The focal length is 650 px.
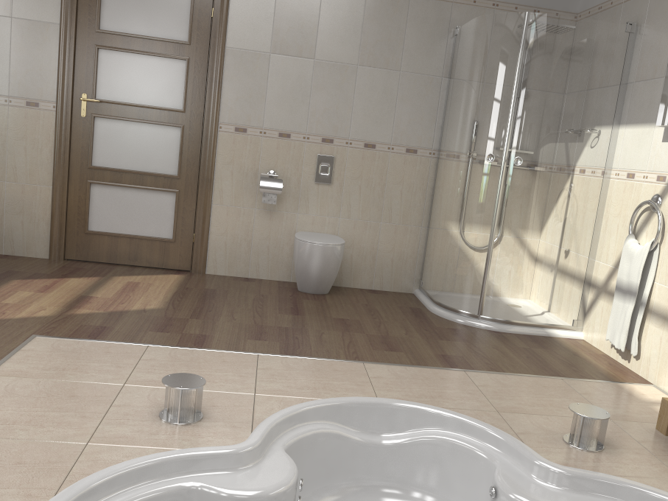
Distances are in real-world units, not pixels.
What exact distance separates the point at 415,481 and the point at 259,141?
2741 mm

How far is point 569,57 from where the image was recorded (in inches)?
149

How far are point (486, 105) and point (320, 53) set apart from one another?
4.08 ft

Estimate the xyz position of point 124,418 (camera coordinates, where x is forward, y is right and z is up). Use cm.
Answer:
(223, -71, -57)

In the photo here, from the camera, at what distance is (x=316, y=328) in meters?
3.61

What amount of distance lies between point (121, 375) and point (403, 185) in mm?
2676

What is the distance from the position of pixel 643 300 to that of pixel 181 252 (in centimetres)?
300

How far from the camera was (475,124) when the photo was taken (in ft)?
13.3

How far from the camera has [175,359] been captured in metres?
2.87

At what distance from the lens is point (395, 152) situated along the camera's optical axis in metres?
4.67

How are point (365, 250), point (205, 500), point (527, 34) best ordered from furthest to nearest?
1. point (365, 250)
2. point (527, 34)
3. point (205, 500)

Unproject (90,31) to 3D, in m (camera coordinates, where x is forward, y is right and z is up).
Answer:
(4.38, -1.61, 1.45)

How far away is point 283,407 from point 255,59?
2.78 meters

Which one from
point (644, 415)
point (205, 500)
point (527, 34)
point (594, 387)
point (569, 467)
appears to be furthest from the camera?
point (527, 34)

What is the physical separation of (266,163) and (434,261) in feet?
4.44

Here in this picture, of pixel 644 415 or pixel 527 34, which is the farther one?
pixel 527 34

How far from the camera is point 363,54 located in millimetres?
4534

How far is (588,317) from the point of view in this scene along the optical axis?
4025 millimetres

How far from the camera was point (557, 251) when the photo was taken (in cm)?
398

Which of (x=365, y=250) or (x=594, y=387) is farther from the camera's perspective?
(x=365, y=250)

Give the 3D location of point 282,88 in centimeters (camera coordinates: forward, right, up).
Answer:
(453, -35, 111)

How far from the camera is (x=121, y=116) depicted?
448 cm

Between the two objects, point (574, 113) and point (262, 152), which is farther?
point (262, 152)
